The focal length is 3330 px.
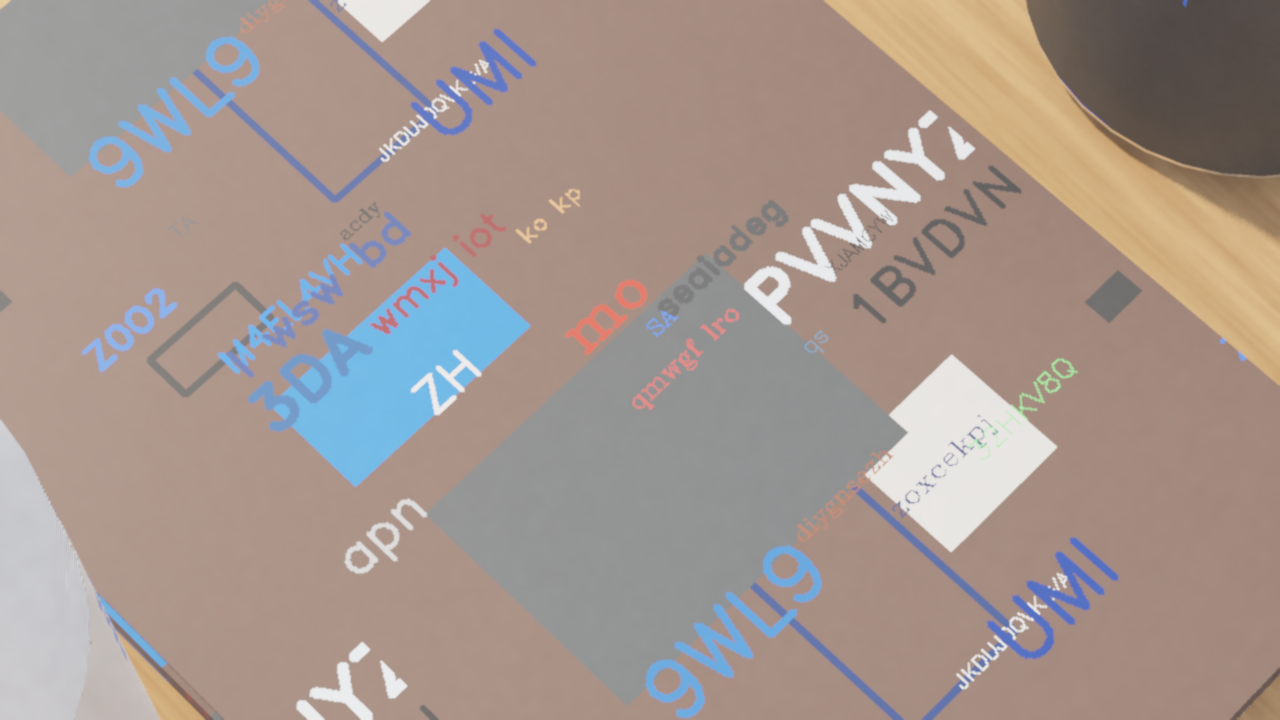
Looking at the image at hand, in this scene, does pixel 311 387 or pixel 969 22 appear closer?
pixel 311 387

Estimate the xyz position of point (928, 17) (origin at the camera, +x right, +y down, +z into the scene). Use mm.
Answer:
(48, -57, 558)

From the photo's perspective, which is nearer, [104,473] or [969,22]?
[104,473]

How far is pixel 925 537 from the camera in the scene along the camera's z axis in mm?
511

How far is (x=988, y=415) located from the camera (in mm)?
519

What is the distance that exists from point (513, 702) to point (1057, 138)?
133mm

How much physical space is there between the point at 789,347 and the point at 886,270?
0.067 feet

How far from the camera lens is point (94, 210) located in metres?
0.54

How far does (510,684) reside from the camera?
503 mm

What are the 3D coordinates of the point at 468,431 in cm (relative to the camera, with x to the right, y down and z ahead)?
(-2.7, 1.1, 51.9)

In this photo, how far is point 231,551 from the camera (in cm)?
51.2

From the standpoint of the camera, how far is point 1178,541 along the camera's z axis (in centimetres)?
51.1

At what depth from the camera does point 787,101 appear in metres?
0.54

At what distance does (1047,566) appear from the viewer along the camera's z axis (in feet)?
1.67

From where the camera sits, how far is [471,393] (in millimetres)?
522

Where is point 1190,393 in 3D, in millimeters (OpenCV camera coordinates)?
(86, 5, 520)

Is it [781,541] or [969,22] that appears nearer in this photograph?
[781,541]

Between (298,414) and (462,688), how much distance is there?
0.05m

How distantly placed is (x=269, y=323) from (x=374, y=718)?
68 mm

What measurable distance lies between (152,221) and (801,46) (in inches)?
4.30

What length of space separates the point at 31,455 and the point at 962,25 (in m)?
0.17
